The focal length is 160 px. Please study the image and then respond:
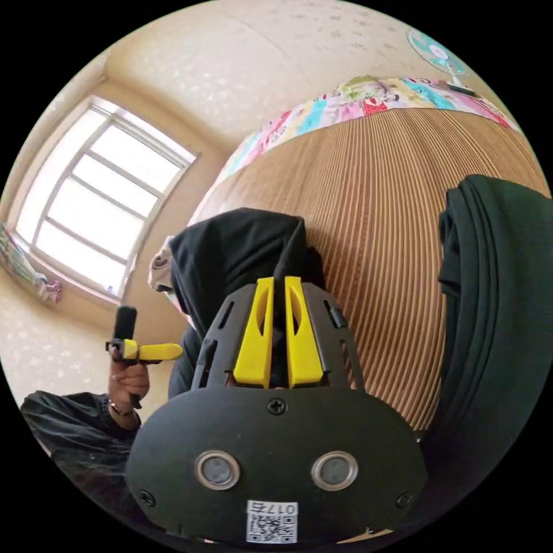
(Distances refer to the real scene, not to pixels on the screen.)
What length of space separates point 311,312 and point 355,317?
123 mm

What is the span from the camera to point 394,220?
0.584ft

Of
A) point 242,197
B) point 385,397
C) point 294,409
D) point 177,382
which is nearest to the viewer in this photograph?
point 294,409

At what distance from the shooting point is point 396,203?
0.182m

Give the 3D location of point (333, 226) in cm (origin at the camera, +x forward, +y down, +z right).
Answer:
(24.5, -9.2, 9.3)

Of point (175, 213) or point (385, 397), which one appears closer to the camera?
point (385, 397)

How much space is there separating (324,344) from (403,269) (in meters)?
0.164

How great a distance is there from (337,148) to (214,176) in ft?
4.775

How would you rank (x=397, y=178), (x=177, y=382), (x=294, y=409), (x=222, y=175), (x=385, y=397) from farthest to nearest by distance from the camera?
(x=222, y=175)
(x=177, y=382)
(x=397, y=178)
(x=385, y=397)
(x=294, y=409)

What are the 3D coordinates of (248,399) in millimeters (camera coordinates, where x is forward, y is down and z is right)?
(45, 39, -9)

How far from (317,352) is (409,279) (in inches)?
6.41

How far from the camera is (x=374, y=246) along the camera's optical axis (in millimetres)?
190

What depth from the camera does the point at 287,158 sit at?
1.467 feet

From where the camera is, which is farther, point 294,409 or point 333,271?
point 333,271

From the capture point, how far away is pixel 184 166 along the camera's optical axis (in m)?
1.244

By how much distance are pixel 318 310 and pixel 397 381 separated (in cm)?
14.2

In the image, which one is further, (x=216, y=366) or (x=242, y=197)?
(x=242, y=197)

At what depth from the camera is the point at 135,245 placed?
106.4 cm

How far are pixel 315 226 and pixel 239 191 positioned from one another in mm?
479

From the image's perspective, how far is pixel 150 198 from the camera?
113.5 centimetres

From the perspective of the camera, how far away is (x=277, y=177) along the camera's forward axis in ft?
1.413

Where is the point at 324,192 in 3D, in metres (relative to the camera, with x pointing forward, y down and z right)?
(0.287, -0.182, 0.096)

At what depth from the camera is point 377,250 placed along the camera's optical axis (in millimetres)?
186
